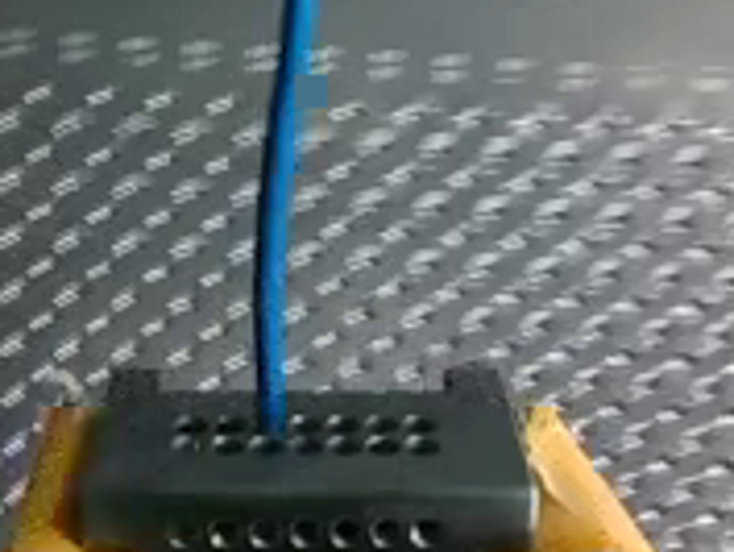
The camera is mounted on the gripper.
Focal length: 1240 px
[request] Work out how far the spot at (607, 93) is from the camera's viewpoint. Measure in centimetres.
[reply] It's roughly 39.9 centimetres from the lens.
[request] Check: the spot at (433, 184) nearer than 27 centimetres to camera? Answer yes or no.
[reply] no
[request] So is the spot at (85, 342) further from the camera than 20 centimetres, would you say? Answer yes or no.
[reply] yes
